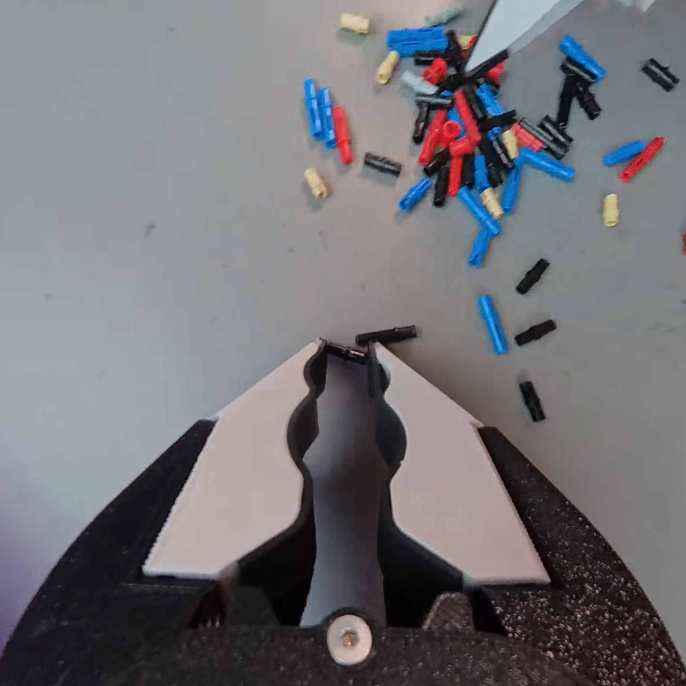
[INFO] estimated depth of pixel x=470, y=445: 3.4 in
[INFO] estimated depth of pixel x=267, y=677: 1.7 in
[INFO] estimated depth of pixel x=302, y=146: 7.0 in
[INFO] estimated depth of pixel x=563, y=287: 6.5 in
[INFO] estimated depth of pixel x=195, y=10: 7.5 in
[INFO] estimated depth of pixel x=18, y=337: 6.1 in
[INFO] measured depth of pixel x=246, y=5: 7.5 in
[INFO] 3D distance between pixel x=470, y=445 and pixel x=267, y=677: 2.4 in
